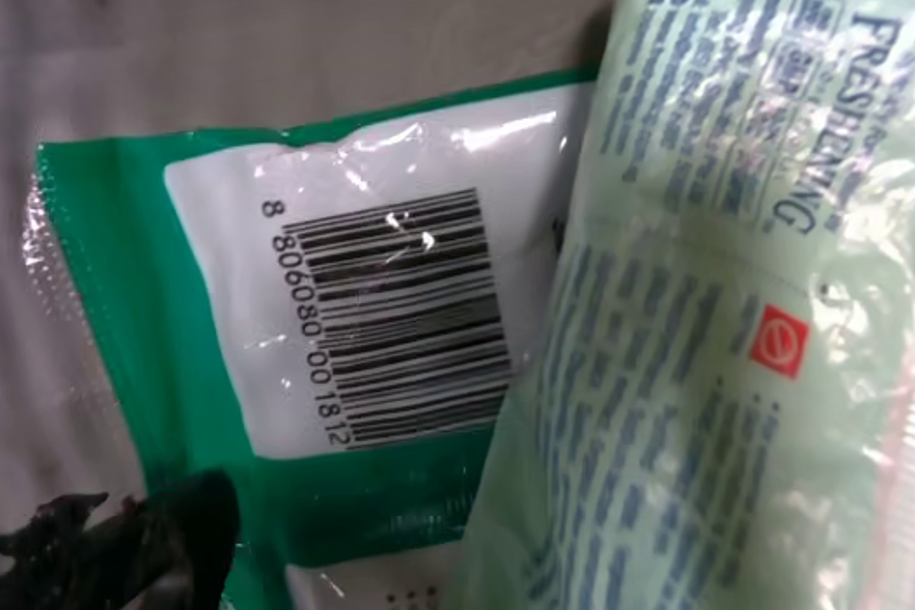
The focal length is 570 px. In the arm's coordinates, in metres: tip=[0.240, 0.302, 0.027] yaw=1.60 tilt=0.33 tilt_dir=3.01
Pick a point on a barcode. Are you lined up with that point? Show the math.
Barcode: at (398, 318)
Going straight down, the gripper lands at: (517, 429)
Offset right in the picture ≈ -0.027 m
Offset up in the picture ≈ 0.026 m
Picture right, in the arm's axes = (cos(yaw), sin(yaw)) = (cos(1.60), sin(1.60)) = (-0.029, 1.000)
Picture up, in the arm's axes = (-sin(yaw), cos(yaw)) = (-1.000, -0.029)
Move = offset right × picture right + offset up × picture up = -0.027 × (-0.029, 1.000) + 0.026 × (-1.000, -0.029) = (-0.025, -0.028) m
Goal = tip + move = (0.240, 0.302) + (-0.025, -0.028) = (0.215, 0.274) m
Length of the move = √((-0.025)² + (-0.028)²) = 0.038 m
Lined up (within 0.02 m)? 0.038 ≥ 0.02, so no
